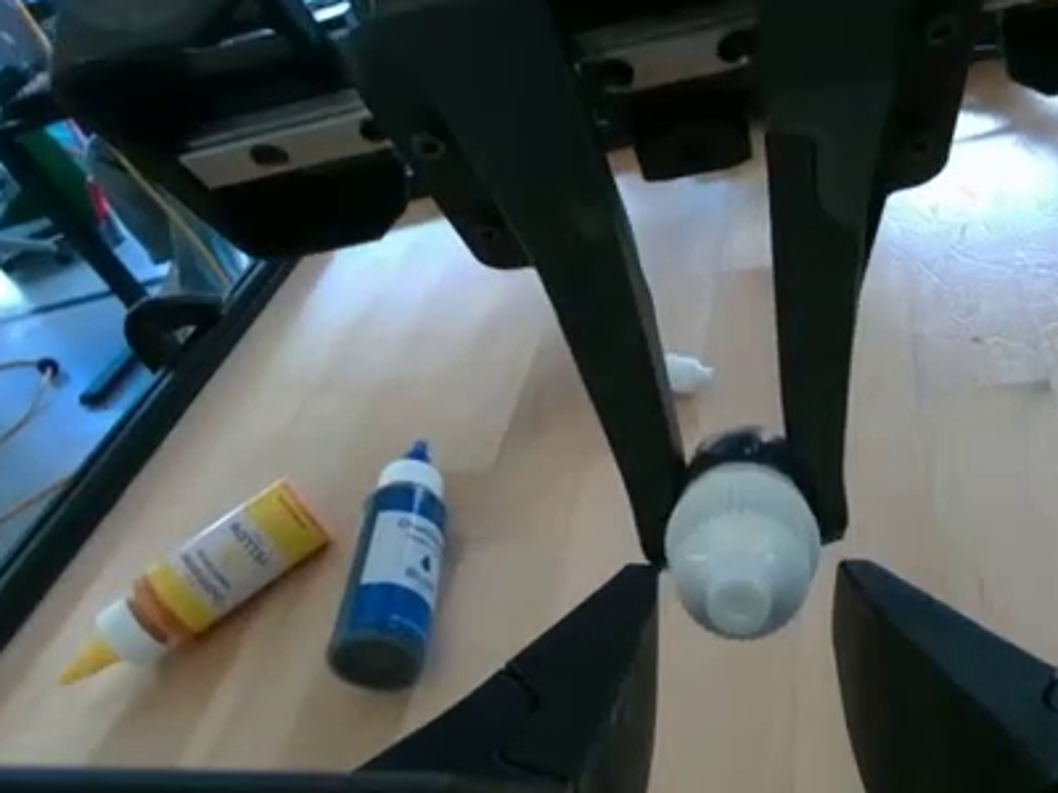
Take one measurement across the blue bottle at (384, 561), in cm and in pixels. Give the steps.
Physical size ≈ 3.3 cm
Endpoints: (355, 554), (439, 576)
Size in the image = sqrt((439 - 355)^2 + (576 - 554)^2) = 87 px
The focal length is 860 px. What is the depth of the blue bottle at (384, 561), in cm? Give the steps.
Depth = focal length * physical size / size in the image = 860 * 3.3 / 87 = 32.6 cm
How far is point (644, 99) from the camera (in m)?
0.147
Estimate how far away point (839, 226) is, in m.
0.112
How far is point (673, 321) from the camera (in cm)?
43.7
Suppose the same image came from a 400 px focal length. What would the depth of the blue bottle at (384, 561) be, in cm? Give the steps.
Depth = focal length * physical size / size in the image = 400 * 3.3 / 87 = 15.2 cm
